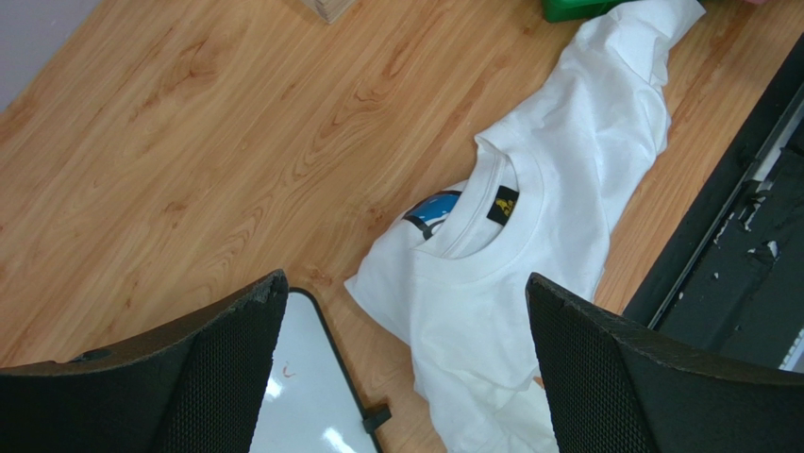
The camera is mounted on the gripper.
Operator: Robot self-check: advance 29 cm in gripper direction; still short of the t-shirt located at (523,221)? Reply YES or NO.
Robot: NO
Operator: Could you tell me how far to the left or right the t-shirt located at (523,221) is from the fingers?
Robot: My estimate is 4 in right.
